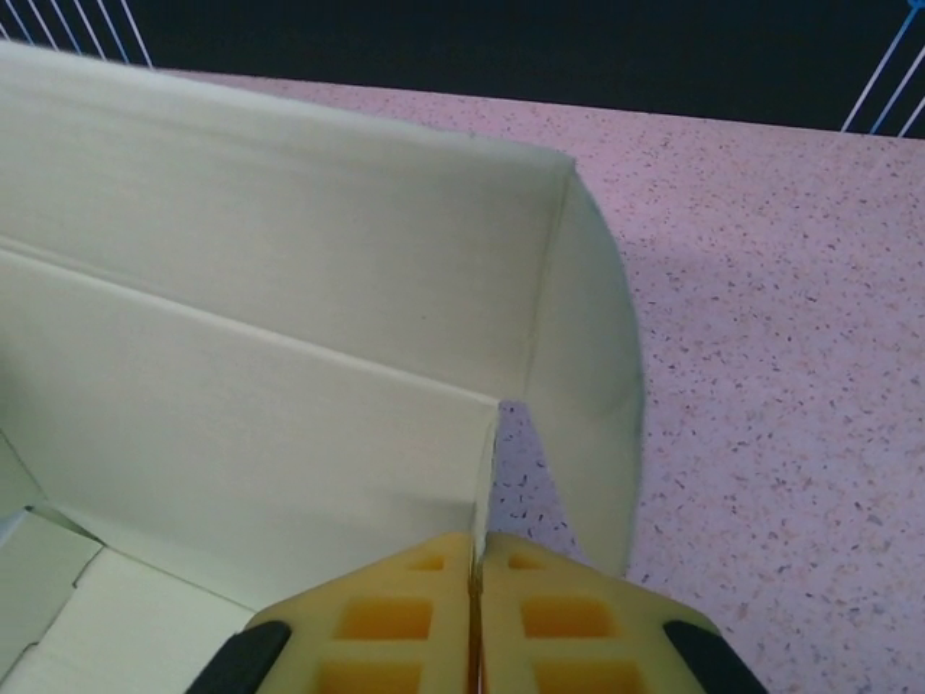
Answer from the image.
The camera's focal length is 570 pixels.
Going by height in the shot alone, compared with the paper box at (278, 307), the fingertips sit lower.
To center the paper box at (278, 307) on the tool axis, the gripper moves 0.03 m left and 0.04 m up.
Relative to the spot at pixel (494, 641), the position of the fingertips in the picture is higher.
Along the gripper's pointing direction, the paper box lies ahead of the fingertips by 0.02 m.
